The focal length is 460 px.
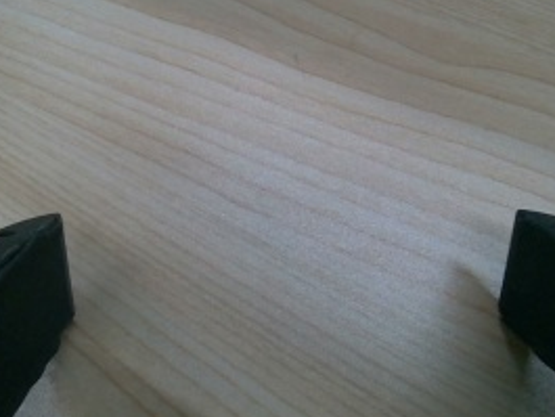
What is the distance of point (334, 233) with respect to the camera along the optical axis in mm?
109

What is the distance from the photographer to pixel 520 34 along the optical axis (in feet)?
0.46

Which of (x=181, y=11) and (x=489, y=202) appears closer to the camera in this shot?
(x=489, y=202)

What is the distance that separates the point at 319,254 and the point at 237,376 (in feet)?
0.11

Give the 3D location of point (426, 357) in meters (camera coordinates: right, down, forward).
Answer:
(0.031, 0.031, 0.098)

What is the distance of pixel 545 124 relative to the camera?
127 millimetres

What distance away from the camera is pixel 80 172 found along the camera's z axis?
111 mm

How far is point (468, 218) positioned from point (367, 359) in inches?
1.68

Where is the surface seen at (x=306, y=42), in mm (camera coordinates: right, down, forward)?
(9, -49, 134)

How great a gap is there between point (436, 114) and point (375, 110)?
1.6cm

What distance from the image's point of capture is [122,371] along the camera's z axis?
92mm

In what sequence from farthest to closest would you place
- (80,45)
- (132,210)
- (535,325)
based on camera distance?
(80,45) > (132,210) > (535,325)

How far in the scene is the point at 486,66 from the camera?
0.14 metres

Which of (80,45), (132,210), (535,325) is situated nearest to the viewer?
(535,325)

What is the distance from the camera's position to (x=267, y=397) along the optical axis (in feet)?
0.30

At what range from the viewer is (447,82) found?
13.1cm

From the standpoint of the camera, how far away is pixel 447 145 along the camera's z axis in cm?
12.2

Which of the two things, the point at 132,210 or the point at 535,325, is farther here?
the point at 132,210

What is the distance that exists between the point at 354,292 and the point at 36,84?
101mm

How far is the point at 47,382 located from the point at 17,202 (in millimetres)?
44

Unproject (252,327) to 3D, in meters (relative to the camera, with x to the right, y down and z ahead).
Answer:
(-0.006, 0.026, 0.098)

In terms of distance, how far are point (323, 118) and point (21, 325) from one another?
8.7cm
